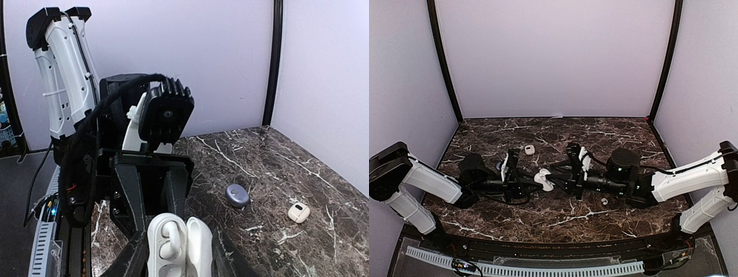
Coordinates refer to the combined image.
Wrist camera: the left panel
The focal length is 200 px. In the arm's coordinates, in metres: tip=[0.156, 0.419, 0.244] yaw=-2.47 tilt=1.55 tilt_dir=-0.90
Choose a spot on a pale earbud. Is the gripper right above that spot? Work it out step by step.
Pale earbud: at (173, 241)
Spot straight below the gripper: (177, 270)
Error right in the image ~ -0.003 m
Error up in the image ~ 0.012 m
Image right, in the arm's axes = (cos(yaw), sin(yaw)) = (cos(-2.47), sin(-2.47)) = (-0.783, -0.622)
Image up, in the arm's axes = (-sin(yaw), cos(yaw)) = (0.622, -0.783)
Move = error right * image right + error up * image up = -0.003 * (-0.783, -0.622) + 0.012 * (0.622, -0.783) = (0.010, -0.008) m
Goal = tip + move = (0.156, 0.419) + (0.010, -0.008) = (0.166, 0.411) m
Distance to move = sqrt(0.010**2 + (-0.008)**2) = 0.013 m
Lined up (within 0.02 m)? 0.013 < 0.02, so yes
